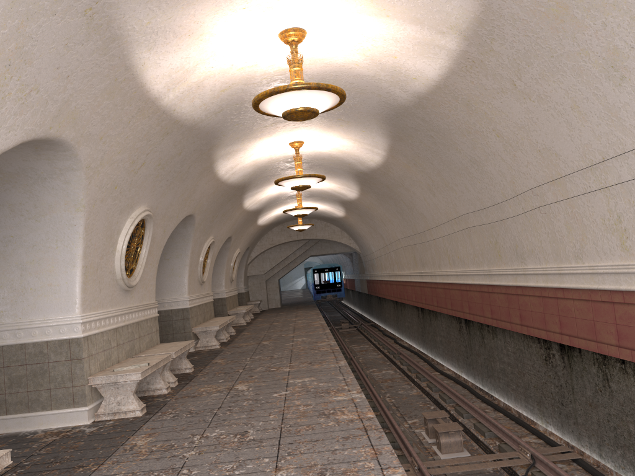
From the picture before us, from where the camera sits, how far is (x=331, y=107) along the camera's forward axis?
6087 mm

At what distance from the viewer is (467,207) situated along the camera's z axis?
29.5ft

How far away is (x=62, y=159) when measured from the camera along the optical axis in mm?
5425

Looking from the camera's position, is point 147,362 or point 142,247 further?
point 142,247

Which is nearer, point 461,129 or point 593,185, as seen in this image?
point 593,185

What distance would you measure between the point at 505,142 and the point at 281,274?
70.1ft

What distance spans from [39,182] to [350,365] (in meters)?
10.2

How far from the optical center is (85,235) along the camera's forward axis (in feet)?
20.6

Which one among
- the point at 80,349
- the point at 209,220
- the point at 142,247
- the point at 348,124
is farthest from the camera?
the point at 209,220

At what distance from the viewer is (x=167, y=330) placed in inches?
480

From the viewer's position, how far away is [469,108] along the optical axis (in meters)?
6.56

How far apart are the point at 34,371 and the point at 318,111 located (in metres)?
4.31

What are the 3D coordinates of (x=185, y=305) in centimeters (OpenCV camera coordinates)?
(-295, 150, 1225)

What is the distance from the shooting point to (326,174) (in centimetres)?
1403

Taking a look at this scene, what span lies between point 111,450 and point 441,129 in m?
5.65

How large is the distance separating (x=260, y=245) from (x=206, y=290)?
33.6 ft

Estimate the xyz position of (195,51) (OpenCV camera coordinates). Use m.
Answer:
(-1.24, -1.90, 5.59)

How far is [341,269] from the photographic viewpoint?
37.8 m

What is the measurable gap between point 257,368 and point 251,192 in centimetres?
623

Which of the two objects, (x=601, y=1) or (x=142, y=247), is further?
(x=142, y=247)

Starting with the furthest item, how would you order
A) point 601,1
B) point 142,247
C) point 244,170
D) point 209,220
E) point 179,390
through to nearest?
point 209,220 → point 244,170 → point 142,247 → point 179,390 → point 601,1

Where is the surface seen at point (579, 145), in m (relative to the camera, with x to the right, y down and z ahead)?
(2.50, -0.88, 5.25)

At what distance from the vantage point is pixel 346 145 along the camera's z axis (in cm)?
1073
